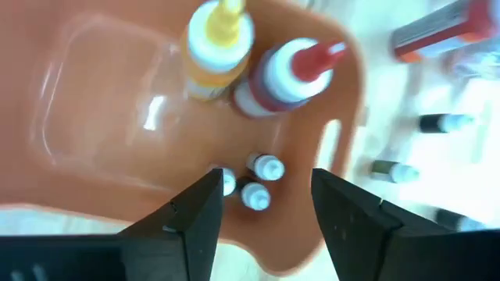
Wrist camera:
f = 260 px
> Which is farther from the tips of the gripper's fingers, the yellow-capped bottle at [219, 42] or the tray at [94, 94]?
the tray
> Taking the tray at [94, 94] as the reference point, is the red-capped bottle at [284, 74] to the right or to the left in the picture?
right
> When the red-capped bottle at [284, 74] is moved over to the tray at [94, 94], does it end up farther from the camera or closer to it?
farther
